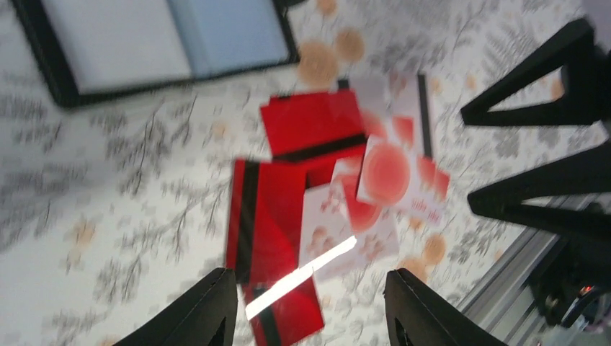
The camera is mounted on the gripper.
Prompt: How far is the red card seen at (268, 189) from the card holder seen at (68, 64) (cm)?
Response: 13.6

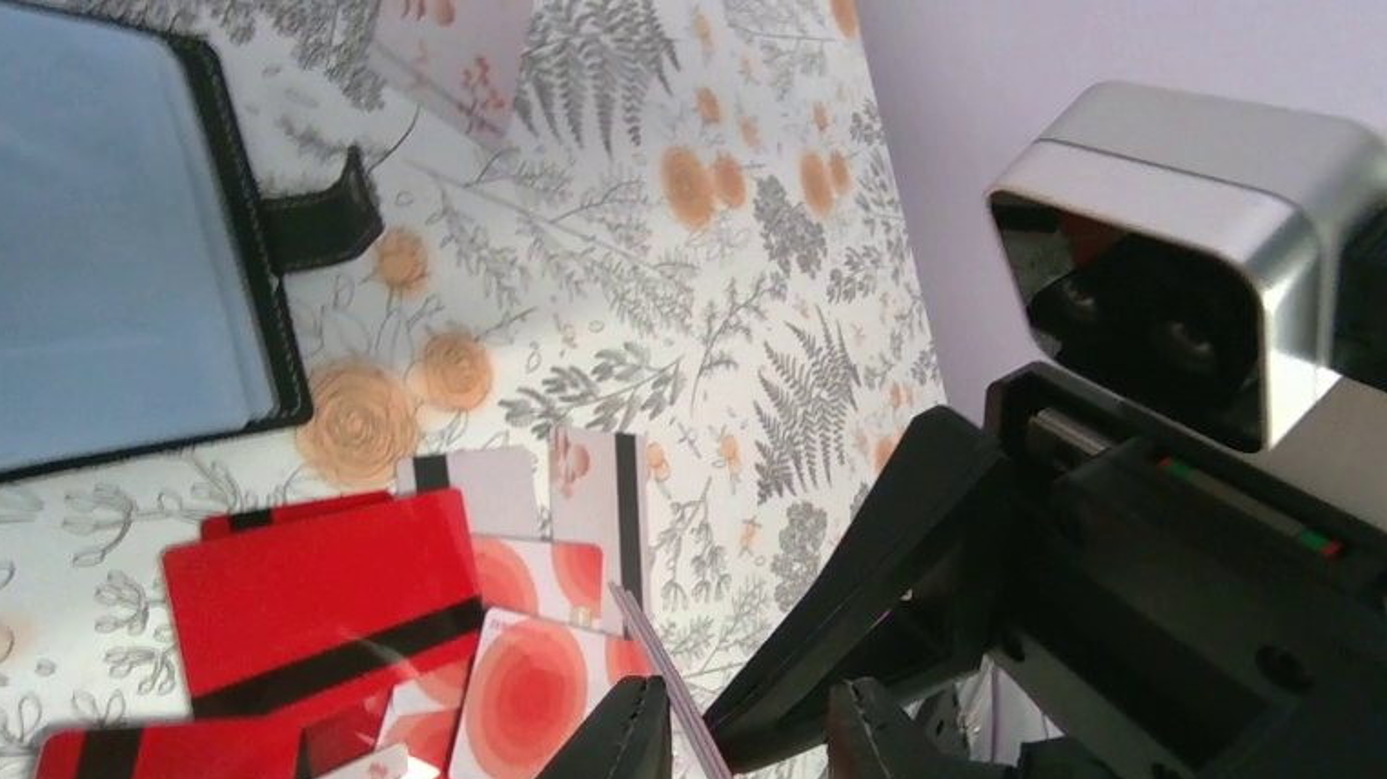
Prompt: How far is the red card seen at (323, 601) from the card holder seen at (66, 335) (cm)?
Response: 8.9

